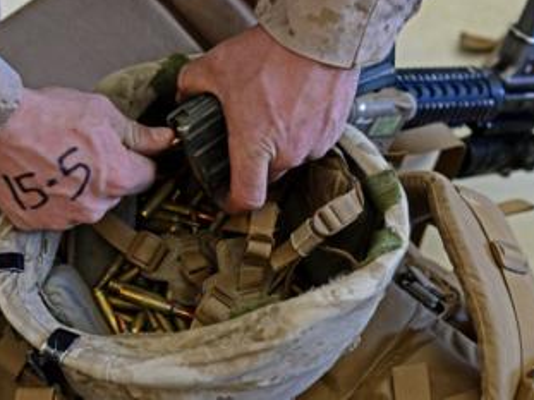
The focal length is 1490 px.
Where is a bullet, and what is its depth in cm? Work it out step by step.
Location: (148, 299)
Edges: (109, 284), (193, 316)
Size in the image = √((193 − 109)² + (316 − 284)²) = 90 px
Real size ≈ 5.5 cm
Distance from the camera = focal length × real size / size in the image = 1490 × 5.5 / 90 = 91.1 cm
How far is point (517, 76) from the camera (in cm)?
120.5
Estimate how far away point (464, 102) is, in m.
1.141
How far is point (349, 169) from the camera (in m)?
0.886
